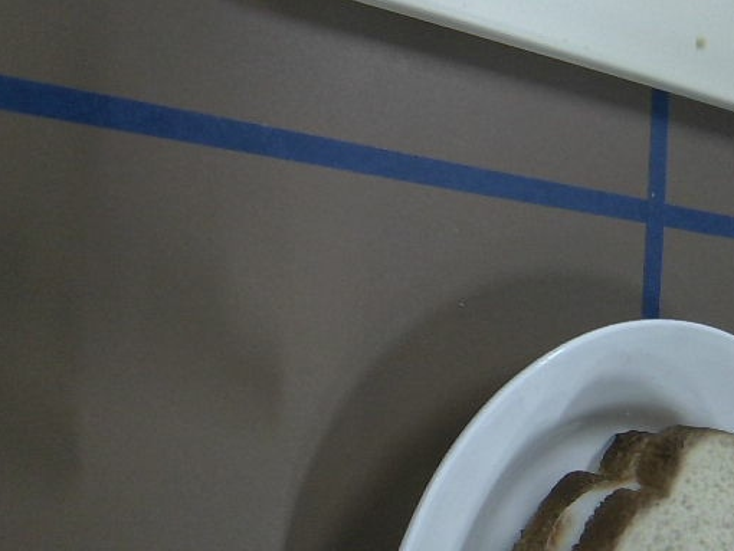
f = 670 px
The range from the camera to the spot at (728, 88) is 297 mm.
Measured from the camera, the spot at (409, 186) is 236 mm away.
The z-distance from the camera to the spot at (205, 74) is 209 mm.
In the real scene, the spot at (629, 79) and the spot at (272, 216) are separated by 159 mm, point to point.
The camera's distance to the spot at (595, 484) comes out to 229 mm.
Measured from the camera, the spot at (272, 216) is 216 mm away.
